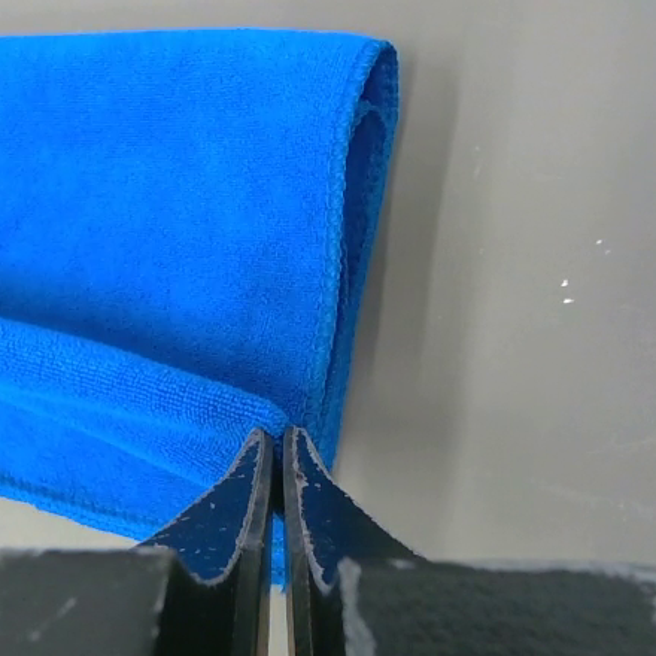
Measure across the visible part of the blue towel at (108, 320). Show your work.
Physical span: about 17.3 cm
Edge pixels: (108, 35), (108, 530)
Span in the image = 530 - 35 = 495 px
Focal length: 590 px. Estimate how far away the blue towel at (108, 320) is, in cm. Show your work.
Distance from the camera = focal length * physical span / span in the image = 590 * 17.3 / 495 = 20.6 cm
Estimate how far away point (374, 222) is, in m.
0.187
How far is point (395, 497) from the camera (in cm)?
18.9
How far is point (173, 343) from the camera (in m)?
0.181
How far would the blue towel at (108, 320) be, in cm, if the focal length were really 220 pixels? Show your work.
Distance from the camera = focal length * physical span / span in the image = 220 * 17.3 / 495 = 7.7 cm
